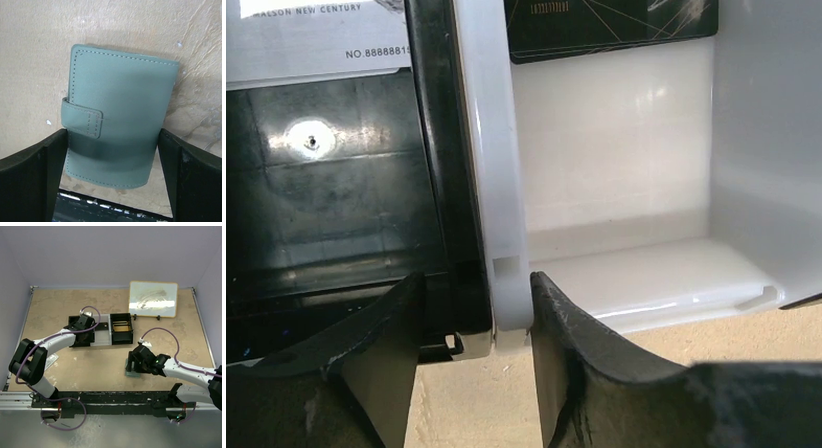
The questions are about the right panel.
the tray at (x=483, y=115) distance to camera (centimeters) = 9
